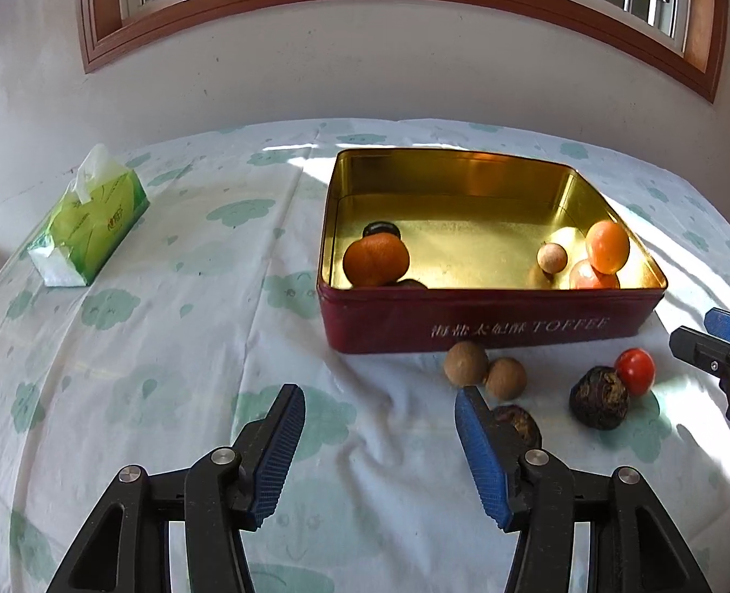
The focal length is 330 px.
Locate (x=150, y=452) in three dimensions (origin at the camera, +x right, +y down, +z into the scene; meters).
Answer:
(-0.122, 0.086, 0.145)

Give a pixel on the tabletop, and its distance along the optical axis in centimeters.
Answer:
[105,370], 17.9 centimeters

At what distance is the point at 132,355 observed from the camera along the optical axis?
0.618 feet

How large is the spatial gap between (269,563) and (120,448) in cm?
11.1

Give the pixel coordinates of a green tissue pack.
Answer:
[86,222]

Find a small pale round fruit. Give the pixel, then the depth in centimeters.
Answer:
[551, 257], 22.1 centimeters

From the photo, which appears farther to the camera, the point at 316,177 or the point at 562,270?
the point at 316,177

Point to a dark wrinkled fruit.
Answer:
(519, 422)

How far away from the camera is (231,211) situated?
30.1 centimetres

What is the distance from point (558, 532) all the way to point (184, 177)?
470 mm

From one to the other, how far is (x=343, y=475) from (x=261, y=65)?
66.8 cm

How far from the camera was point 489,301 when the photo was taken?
6.24 inches

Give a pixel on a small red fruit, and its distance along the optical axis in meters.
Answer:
(634, 370), 0.146 meters

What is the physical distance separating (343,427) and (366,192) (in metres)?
0.219

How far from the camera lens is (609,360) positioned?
0.584 feet

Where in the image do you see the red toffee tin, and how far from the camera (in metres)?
(485,322), 0.171 metres

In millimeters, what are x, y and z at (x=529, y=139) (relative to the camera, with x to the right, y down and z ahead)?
(257, -250, 438)

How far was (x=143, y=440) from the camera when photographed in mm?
149

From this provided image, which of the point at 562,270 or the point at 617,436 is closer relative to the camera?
the point at 617,436

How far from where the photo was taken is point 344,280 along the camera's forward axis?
228 mm

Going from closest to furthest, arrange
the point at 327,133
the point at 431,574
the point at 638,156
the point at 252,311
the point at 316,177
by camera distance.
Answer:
the point at 431,574
the point at 252,311
the point at 316,177
the point at 327,133
the point at 638,156

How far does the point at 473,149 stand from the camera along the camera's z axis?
1.315 ft

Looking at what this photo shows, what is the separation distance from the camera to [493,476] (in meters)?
0.070
